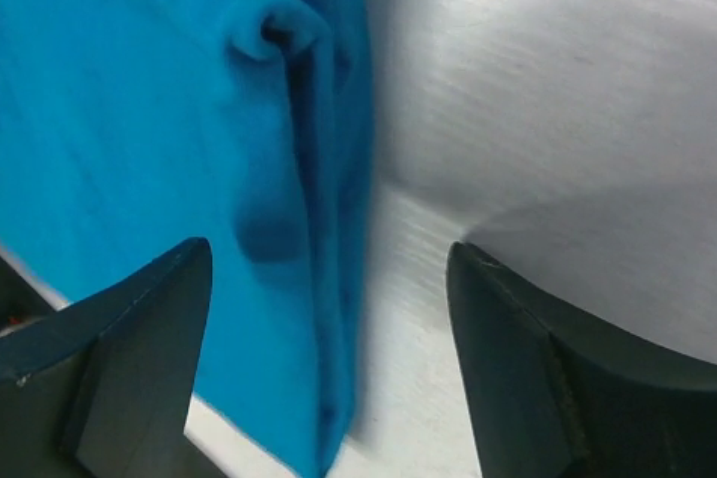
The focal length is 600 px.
Left or right: where is the blue cloth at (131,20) relative to the jaws?
Left.

How far to go forward till I'm level with the blue cloth?
About 48 mm.

